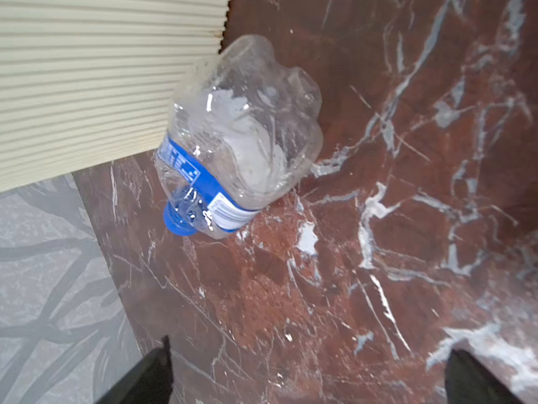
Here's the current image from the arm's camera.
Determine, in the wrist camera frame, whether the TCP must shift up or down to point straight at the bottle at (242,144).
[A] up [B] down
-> [A] up
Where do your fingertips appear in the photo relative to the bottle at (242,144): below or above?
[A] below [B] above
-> [A] below
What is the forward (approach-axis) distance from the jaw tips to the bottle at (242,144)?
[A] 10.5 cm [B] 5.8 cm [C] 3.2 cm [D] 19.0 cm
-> [B] 5.8 cm
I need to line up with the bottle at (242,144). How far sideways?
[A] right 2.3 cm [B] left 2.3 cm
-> [B] left 2.3 cm
